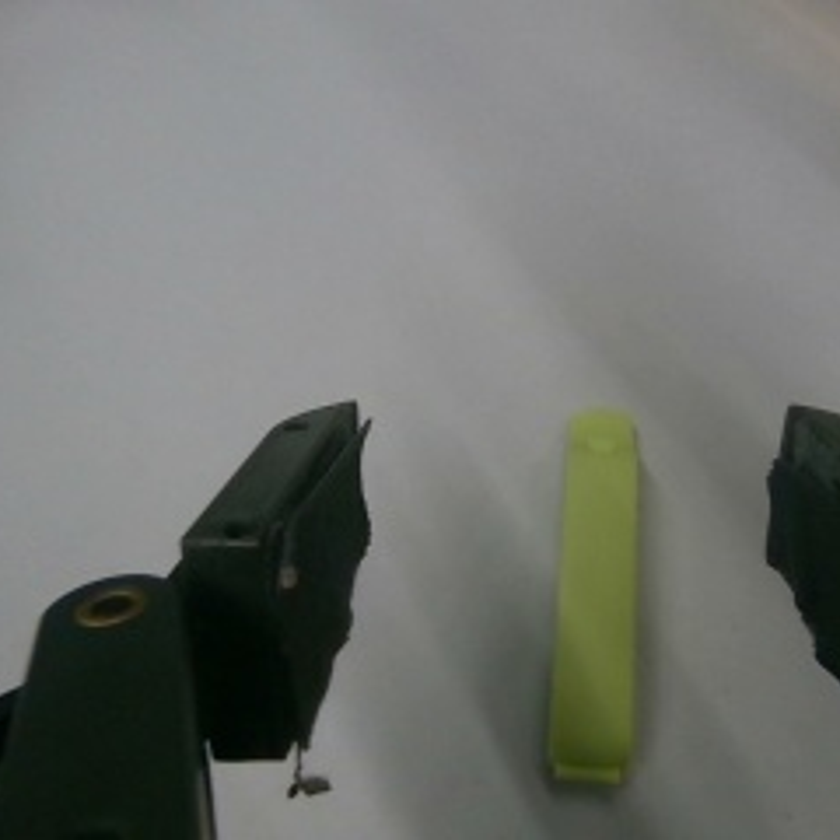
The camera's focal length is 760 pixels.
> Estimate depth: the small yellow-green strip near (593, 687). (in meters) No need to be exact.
0.12 m
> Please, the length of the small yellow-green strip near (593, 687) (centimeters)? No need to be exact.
7 cm
